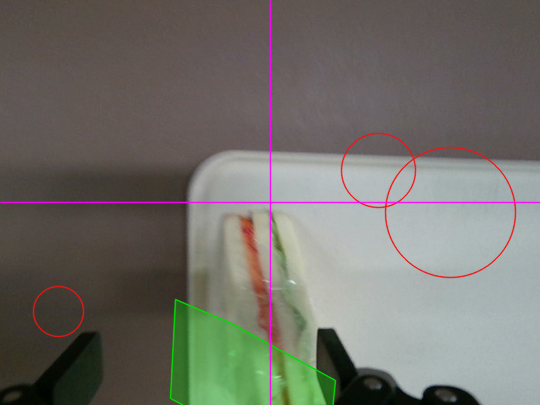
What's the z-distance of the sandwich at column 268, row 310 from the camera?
230 mm
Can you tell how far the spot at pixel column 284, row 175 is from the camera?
275 mm
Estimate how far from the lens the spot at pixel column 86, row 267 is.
278 mm
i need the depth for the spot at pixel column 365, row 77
271 mm
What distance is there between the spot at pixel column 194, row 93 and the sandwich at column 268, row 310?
159 mm
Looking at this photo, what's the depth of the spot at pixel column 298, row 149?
276 mm
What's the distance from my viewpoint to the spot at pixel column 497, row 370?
313 mm
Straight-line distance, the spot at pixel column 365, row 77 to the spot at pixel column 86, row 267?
254 mm
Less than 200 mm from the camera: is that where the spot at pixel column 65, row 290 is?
no
